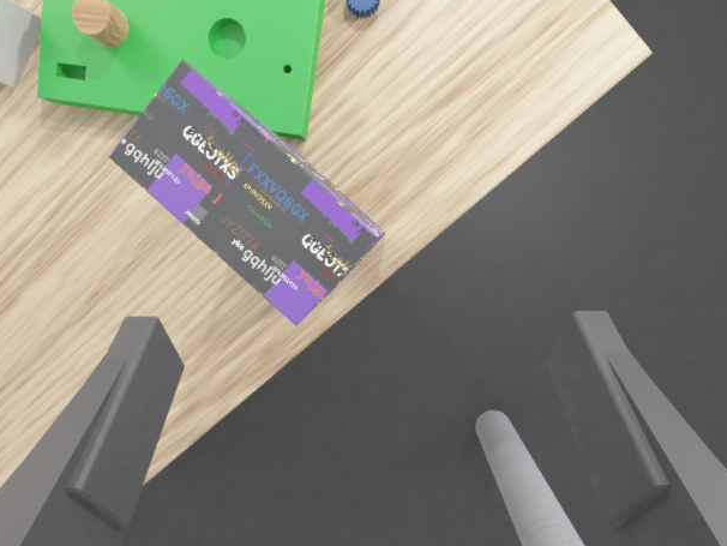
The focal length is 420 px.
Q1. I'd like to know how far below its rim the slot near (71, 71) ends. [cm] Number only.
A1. 1.2

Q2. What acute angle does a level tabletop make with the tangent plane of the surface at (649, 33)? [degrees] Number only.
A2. 0

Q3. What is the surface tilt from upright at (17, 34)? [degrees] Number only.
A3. 0

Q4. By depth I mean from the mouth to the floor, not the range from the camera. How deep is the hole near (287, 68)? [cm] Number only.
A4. 1.3

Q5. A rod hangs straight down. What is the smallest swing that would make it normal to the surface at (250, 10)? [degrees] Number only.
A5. 0

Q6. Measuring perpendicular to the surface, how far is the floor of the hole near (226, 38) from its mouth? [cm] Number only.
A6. 1.1

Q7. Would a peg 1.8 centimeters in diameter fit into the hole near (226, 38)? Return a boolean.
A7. True

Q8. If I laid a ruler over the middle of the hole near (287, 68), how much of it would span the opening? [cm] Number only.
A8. 0.7

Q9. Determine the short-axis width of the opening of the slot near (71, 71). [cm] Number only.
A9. 1.1

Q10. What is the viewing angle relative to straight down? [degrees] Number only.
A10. 7

